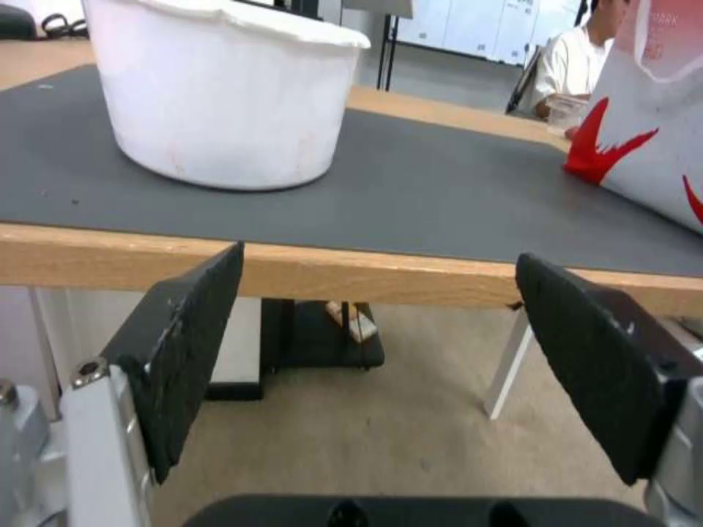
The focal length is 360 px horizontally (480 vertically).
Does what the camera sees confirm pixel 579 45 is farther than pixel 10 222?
Yes

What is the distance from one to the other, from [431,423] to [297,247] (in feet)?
3.52

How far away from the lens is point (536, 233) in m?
0.34

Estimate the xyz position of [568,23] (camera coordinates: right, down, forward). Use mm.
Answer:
(1824, -1523, 2938)

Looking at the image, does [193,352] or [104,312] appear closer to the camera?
[193,352]

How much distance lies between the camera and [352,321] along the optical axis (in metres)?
1.41

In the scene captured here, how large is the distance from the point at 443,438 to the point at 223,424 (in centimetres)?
69.4

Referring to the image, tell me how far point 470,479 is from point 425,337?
52.4 centimetres

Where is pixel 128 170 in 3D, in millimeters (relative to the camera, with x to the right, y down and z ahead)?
(-177, -56, 277)

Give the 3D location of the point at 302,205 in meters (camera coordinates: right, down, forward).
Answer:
(-0.040, -0.037, 0.290)

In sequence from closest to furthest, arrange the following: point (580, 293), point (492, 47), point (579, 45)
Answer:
point (580, 293) → point (579, 45) → point (492, 47)

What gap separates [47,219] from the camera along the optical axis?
215 mm

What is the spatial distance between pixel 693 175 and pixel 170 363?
52.4 cm

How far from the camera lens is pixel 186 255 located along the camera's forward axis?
0.735 feet

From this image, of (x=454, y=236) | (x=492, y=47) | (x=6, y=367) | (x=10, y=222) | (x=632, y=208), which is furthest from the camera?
(x=492, y=47)

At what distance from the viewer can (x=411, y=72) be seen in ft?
9.77

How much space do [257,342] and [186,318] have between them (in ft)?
3.38

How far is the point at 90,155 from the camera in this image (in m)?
0.28

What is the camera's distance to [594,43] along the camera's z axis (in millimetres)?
1987

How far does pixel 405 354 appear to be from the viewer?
1409mm

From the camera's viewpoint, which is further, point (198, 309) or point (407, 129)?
point (407, 129)

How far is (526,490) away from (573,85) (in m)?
1.71

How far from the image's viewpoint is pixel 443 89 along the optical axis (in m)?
3.08
